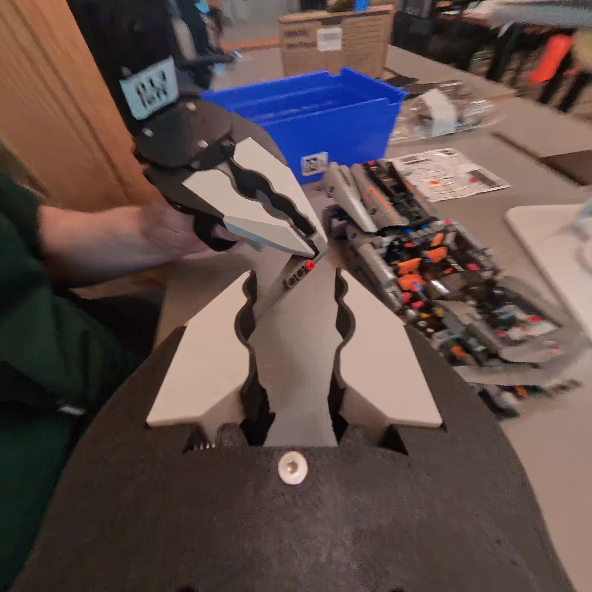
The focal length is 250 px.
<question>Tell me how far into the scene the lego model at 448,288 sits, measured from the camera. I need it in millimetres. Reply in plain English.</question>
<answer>From the viewpoint of this photo, the lego model at 448,288 is 219 mm away.</answer>
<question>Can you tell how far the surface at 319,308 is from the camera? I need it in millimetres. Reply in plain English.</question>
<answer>The surface at 319,308 appears at a camera distance of 266 mm.</answer>
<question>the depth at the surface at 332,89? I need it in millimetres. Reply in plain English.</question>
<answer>The z-distance from the camera to the surface at 332,89 is 494 mm.</answer>
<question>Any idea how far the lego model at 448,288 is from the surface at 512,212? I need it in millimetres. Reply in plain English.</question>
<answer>Measured in 3D, the distance from the lego model at 448,288 to the surface at 512,212 is 217 mm.</answer>
